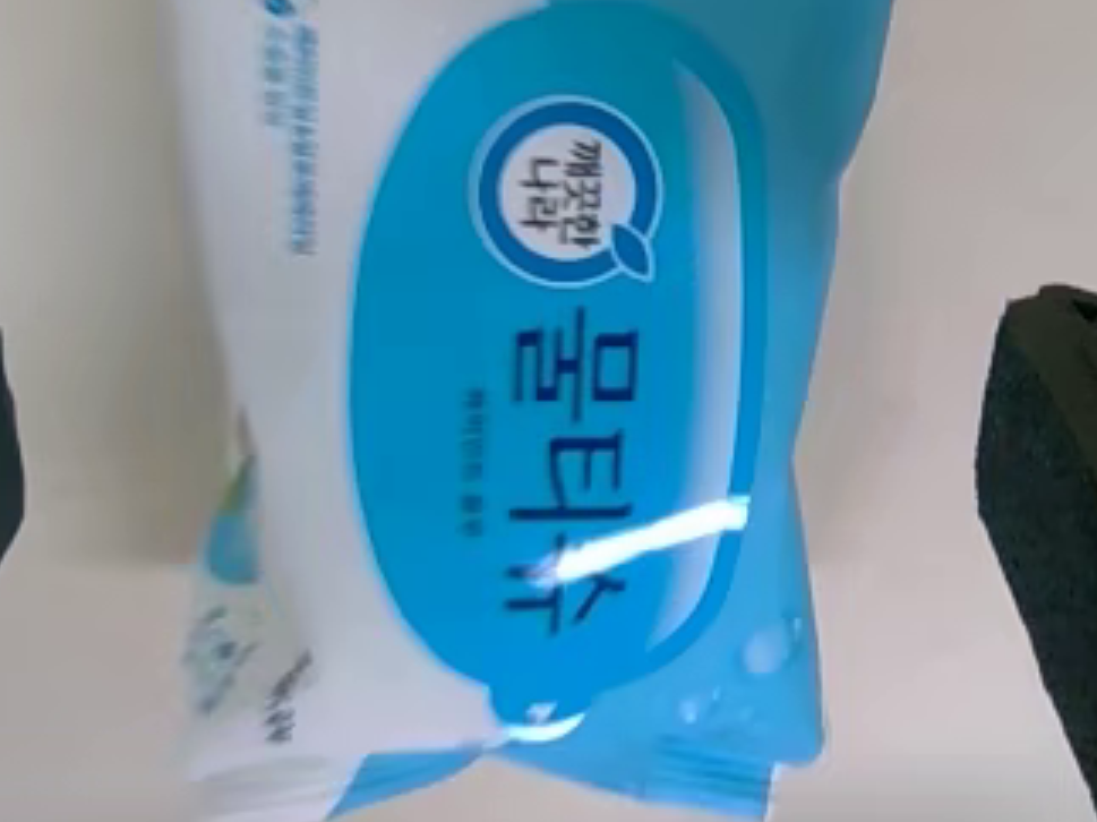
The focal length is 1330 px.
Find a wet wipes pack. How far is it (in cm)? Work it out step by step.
Position in the image: (534, 1)
Edge pixels: (205, 251), (824, 296)
Span in pixels = sqrt((824 - 205)^2 + (296 - 251)^2) = 621 px
Real span ≈ 6.8 cm
Depth = focal length * real span / span in pixels = 1330 * 6.8 / 621 = 14.6 cm
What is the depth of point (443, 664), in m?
0.15
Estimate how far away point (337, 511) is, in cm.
14.4
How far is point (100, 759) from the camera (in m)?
0.21
